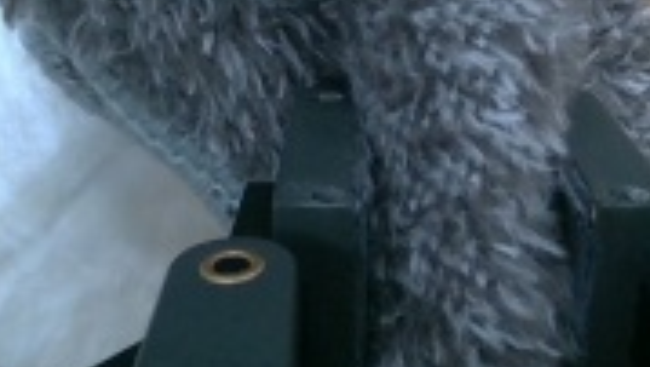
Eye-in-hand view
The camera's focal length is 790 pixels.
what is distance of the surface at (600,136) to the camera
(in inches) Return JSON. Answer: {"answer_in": 3.4}
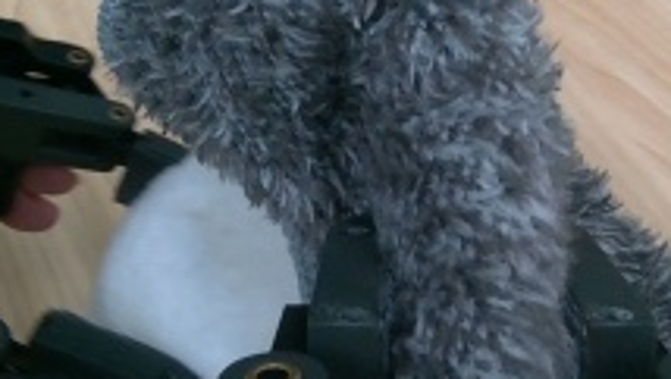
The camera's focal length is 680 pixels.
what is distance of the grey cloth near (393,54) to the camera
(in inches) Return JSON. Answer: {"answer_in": 3.5}
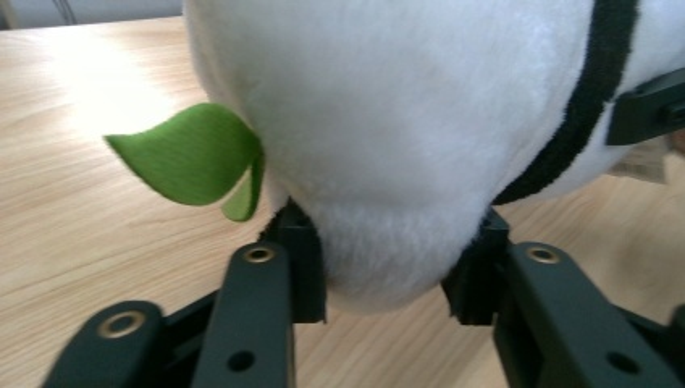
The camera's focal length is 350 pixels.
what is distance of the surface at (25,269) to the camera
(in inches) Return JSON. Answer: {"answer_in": 6.4}
